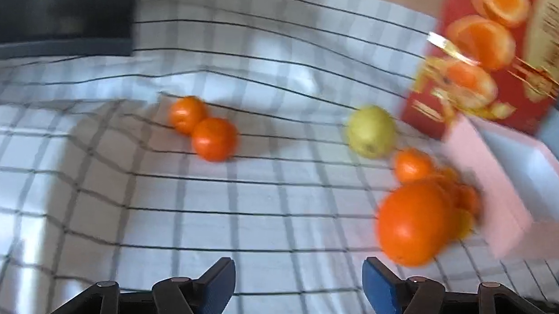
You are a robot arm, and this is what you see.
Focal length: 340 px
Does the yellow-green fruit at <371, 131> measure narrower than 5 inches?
Yes.
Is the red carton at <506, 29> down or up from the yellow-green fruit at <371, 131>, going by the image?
Up.
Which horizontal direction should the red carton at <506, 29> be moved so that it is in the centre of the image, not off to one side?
Left.
